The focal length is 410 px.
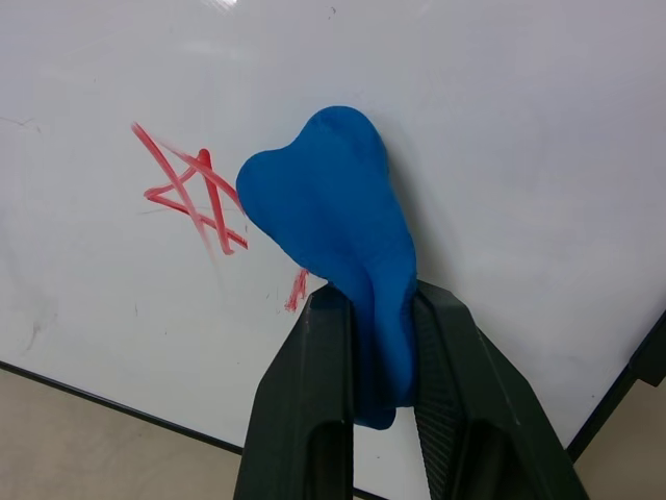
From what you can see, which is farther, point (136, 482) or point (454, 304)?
point (136, 482)

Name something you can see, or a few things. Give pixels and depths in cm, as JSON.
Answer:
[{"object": "eraser", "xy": [331, 219], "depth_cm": 9.3}]

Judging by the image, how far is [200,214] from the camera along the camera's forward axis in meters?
0.13

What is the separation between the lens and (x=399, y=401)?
80 mm

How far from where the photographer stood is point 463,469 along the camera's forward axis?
0.07m

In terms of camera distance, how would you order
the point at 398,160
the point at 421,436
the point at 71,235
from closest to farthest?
the point at 421,436, the point at 398,160, the point at 71,235

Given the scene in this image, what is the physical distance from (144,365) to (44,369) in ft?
0.18

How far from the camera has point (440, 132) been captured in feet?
0.34

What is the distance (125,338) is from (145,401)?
3.4cm

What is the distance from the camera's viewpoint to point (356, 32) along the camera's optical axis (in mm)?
99

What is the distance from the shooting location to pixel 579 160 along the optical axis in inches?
3.90

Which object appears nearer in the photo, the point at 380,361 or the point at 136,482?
the point at 380,361

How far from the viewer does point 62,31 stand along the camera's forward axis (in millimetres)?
114

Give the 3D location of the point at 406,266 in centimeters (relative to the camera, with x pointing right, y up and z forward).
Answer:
(1.7, -0.3, 8.8)

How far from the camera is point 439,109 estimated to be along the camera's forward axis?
102 millimetres

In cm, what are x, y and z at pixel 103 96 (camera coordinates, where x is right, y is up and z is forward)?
(-6.6, 4.5, 12.0)

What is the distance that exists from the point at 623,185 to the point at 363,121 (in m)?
0.07

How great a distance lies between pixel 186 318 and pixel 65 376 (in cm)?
7.9
